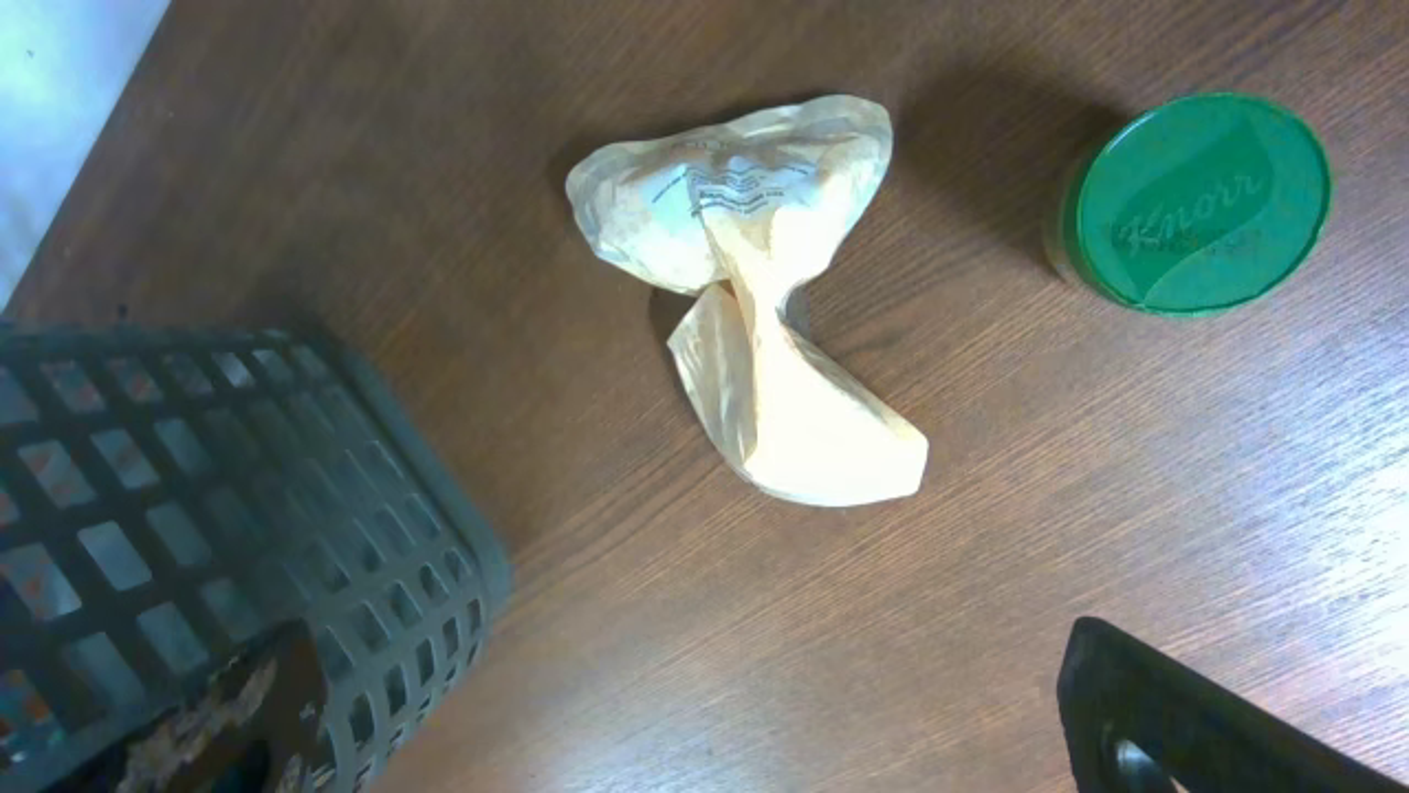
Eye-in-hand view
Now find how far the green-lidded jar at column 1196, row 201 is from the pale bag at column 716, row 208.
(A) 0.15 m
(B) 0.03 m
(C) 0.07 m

A

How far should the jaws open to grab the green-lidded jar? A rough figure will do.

0.07 m

